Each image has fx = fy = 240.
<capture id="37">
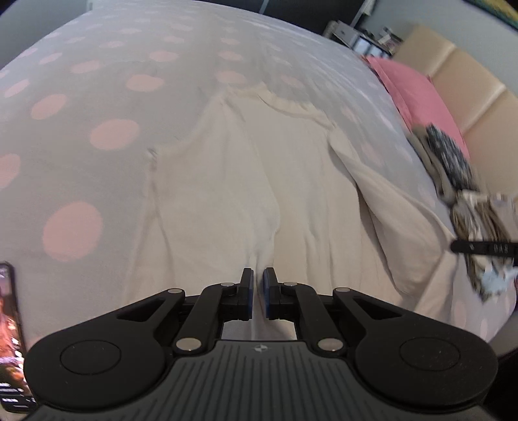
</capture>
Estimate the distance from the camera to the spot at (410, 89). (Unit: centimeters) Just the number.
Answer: 87.6
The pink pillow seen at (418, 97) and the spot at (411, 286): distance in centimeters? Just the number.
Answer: 98.7
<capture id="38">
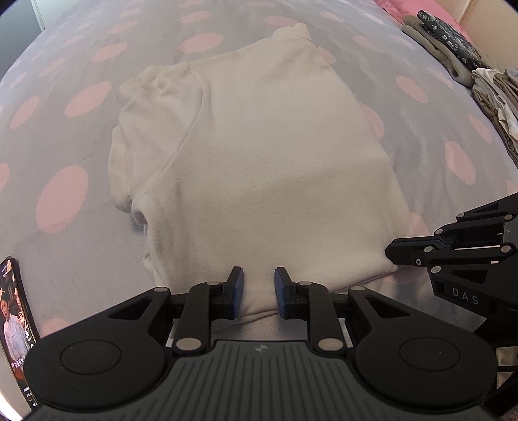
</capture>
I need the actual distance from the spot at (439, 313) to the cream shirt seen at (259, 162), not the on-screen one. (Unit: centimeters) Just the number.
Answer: 21.2
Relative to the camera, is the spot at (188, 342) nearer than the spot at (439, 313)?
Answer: Yes.
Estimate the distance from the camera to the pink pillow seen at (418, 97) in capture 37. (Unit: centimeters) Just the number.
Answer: 84.2
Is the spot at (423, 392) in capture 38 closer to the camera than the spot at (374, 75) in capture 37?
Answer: Yes.
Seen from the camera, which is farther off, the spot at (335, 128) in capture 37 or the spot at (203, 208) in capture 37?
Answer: spot at (335, 128) in capture 37
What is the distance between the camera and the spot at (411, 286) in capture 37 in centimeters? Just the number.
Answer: 30.0
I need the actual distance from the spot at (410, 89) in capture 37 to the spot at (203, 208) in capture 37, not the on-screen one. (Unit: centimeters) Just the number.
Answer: 115.4
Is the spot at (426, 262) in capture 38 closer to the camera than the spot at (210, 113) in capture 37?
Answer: Yes.
